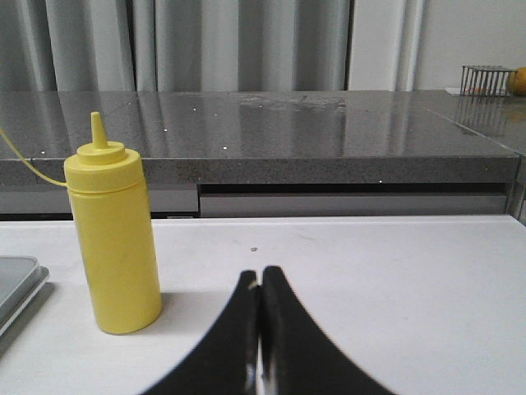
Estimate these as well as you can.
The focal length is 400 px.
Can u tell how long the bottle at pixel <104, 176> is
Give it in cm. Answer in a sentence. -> The physical length of the bottle at pixel <104, 176> comes to roughly 20 cm.
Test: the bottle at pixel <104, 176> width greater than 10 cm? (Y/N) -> N
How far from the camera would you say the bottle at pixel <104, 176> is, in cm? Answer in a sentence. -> The distance between the lens and the bottle at pixel <104, 176> is 32 cm.
